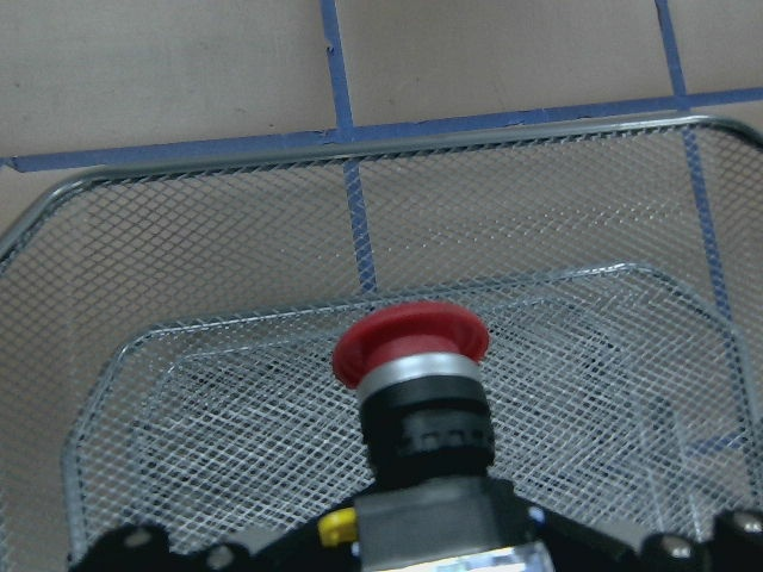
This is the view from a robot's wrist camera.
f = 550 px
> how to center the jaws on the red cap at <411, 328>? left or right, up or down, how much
Go 0.4 centimetres to the left and 4.6 centimetres up.
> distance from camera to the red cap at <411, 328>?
Its depth is about 15.6 centimetres.
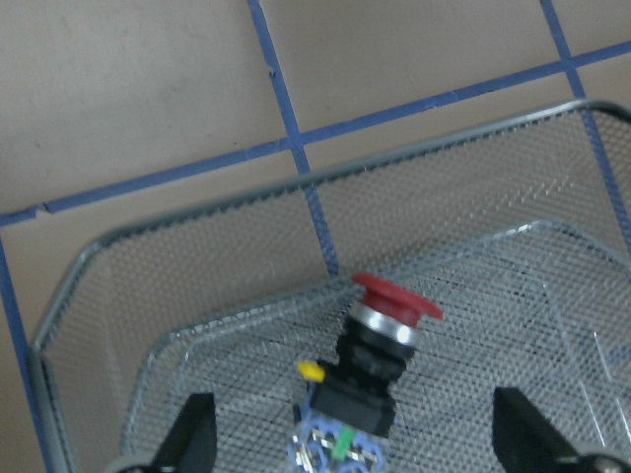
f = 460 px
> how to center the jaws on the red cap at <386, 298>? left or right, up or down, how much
Go 3.1 centimetres to the right and 0.5 centimetres up.
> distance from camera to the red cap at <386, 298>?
Its depth is about 28.7 centimetres.
